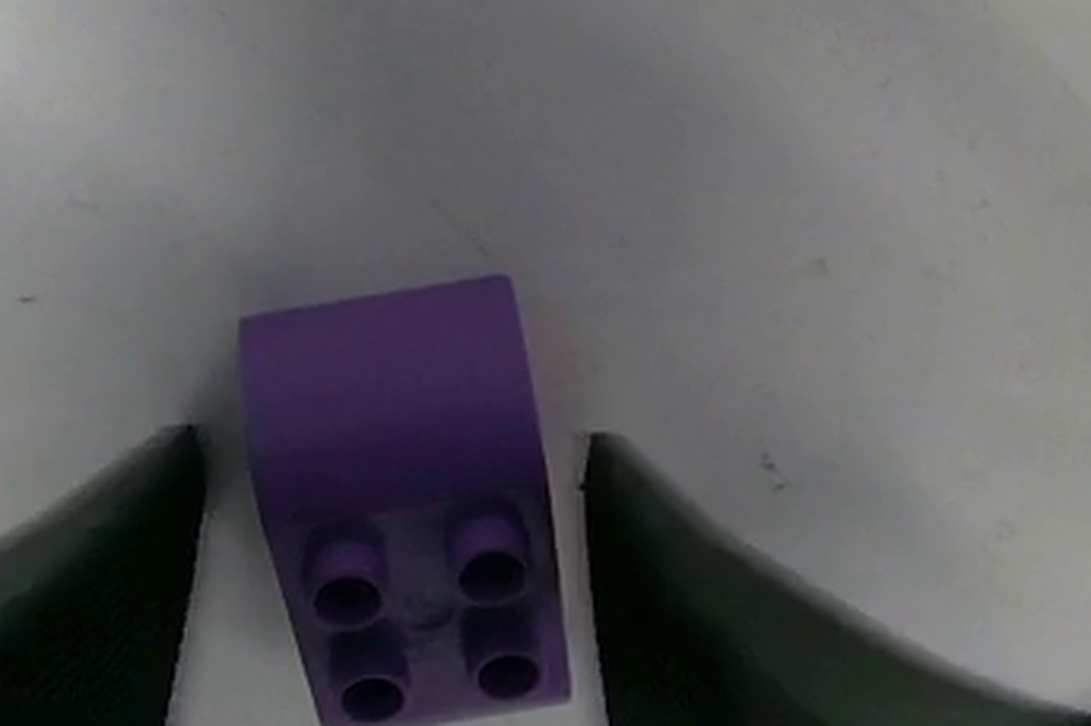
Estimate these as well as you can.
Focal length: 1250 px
Q: Would the purple brick make it through a 1 centimetre-wide passage? (Y/N)
A: N
Q: If I'm looking through this camera, how far away is the purple brick? A rough figure will do.
A: approximately 13 centimetres
